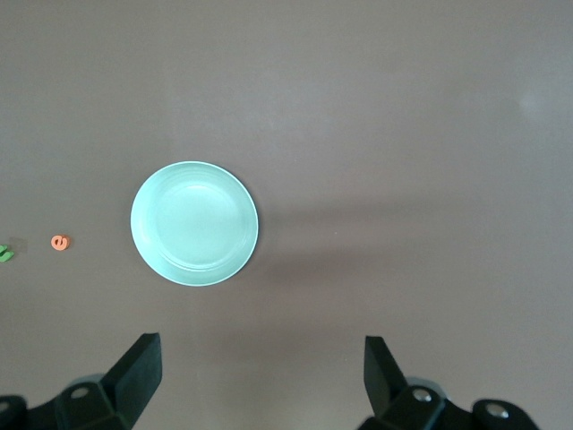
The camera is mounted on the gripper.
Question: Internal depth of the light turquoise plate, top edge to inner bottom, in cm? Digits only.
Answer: 2.2

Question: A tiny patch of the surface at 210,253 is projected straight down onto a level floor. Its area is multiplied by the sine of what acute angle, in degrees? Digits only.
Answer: 88

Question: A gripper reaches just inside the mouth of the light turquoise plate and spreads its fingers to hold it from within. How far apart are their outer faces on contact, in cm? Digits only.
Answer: 18.6

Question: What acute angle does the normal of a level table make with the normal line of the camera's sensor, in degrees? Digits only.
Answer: 9

